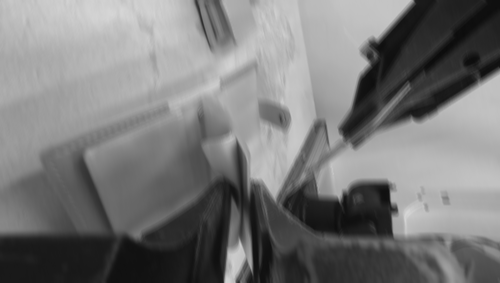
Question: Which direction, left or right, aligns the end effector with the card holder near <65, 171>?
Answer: left

